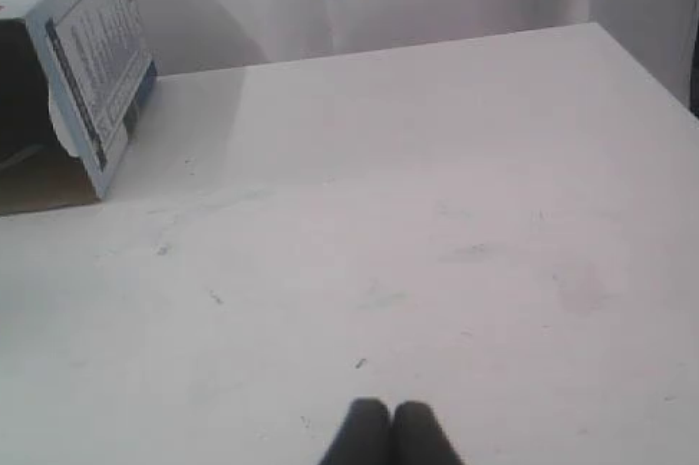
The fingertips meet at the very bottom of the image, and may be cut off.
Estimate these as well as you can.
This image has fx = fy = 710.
- How far forward until the jaws are level with the box at pixel (26, 75)?
- 35.3 cm
- In which direction and by how much should the end effector translate sideways to align with the box at pixel (26, 75)?
- 21.9 cm to the left
